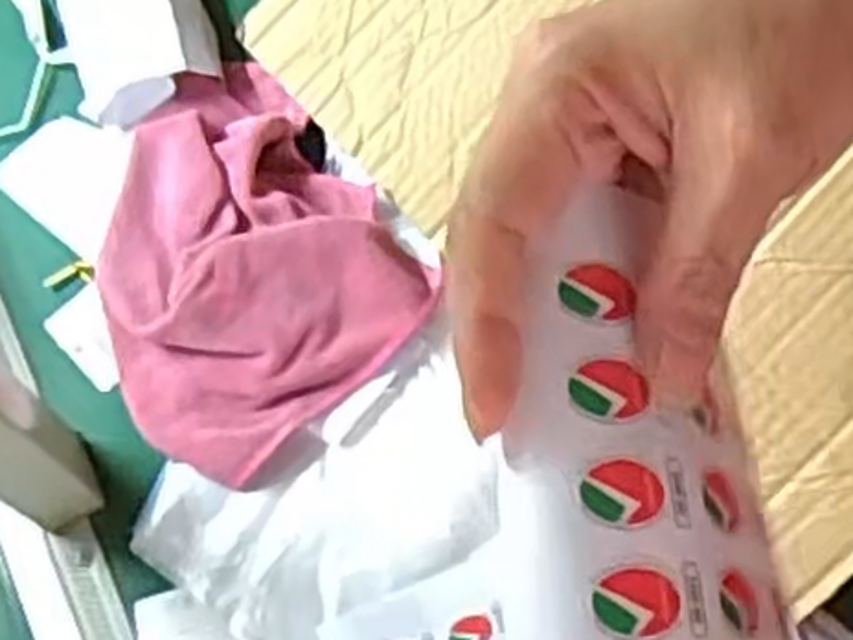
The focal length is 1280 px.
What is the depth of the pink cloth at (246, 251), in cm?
67.6
